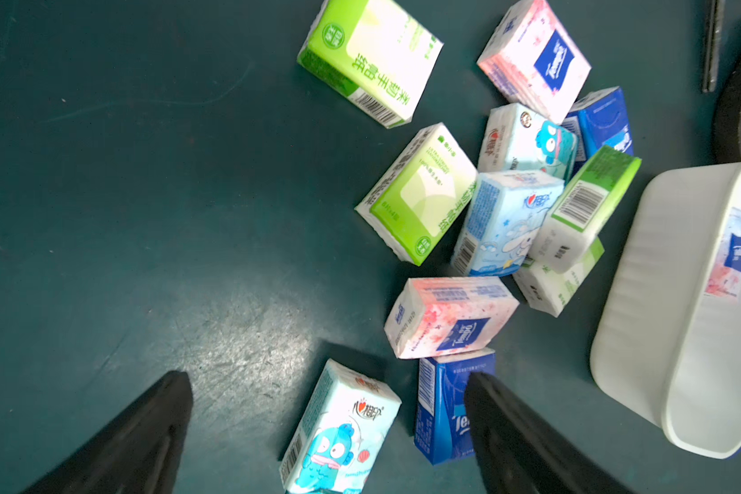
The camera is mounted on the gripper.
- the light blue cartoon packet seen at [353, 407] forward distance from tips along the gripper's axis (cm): 5.5
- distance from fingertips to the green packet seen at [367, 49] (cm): 15.9
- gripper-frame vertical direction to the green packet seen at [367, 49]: up
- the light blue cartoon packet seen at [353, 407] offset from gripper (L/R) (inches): right: 0.6
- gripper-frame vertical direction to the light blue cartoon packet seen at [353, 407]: down
